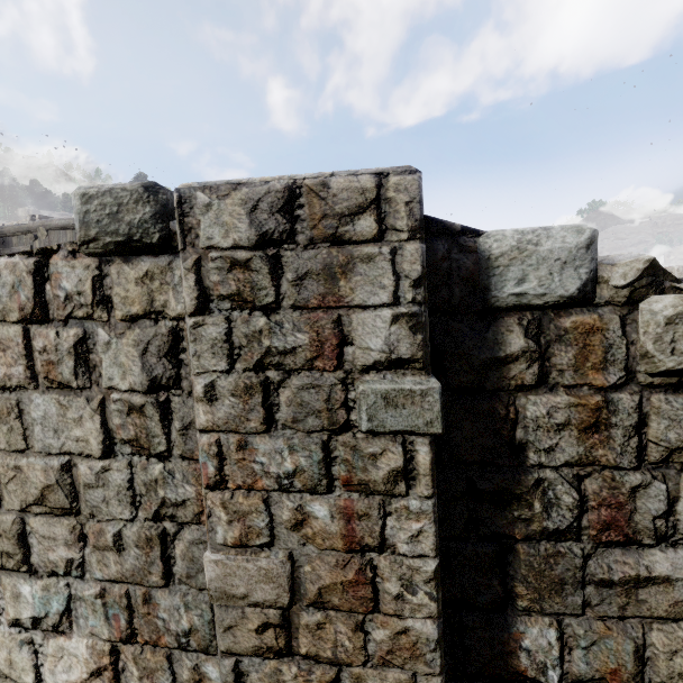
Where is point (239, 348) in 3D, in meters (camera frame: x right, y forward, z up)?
(-0.55, 1.92, -0.04)

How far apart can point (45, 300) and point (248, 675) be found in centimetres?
272

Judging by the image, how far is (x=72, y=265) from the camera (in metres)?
2.43

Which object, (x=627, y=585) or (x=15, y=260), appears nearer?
(x=627, y=585)

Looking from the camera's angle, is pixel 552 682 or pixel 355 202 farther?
pixel 552 682

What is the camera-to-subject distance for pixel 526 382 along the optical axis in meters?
2.16

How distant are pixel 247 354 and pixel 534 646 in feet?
8.41

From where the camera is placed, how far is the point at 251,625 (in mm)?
2076

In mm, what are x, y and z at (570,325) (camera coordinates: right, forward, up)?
(1327, 2102, 97)

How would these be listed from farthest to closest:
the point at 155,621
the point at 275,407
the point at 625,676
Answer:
the point at 155,621 → the point at 625,676 → the point at 275,407

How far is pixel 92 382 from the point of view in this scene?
249 cm

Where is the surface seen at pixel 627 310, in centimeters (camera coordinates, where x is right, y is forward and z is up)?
(163, 206, 18)

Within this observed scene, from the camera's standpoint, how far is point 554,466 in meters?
2.19

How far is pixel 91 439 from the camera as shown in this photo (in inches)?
99.9

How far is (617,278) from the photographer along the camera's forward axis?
203 centimetres

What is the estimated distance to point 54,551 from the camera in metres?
2.67

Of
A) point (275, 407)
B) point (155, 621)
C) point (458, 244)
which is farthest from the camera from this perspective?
point (155, 621)

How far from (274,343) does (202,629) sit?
88.3 inches

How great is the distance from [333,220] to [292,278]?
0.35m

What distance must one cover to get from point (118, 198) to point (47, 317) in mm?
995

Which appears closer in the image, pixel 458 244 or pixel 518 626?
pixel 458 244

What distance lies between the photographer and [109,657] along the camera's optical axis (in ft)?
8.85

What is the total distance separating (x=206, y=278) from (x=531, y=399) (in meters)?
2.00
